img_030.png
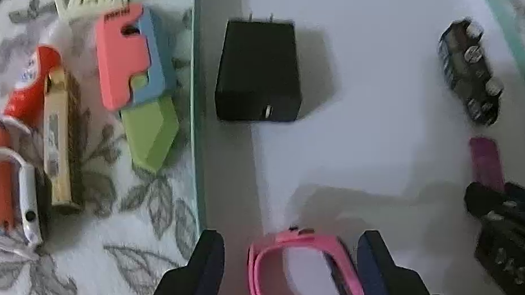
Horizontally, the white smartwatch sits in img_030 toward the left.
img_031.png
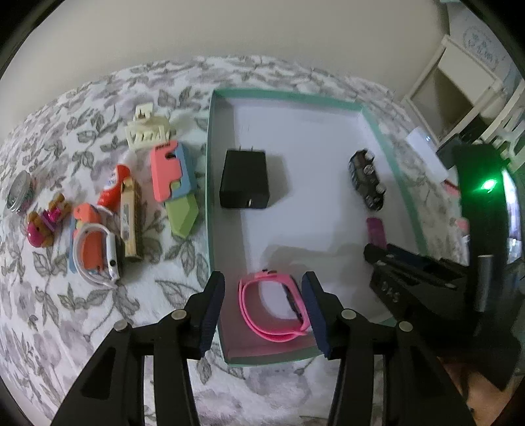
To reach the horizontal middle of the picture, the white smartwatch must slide right.
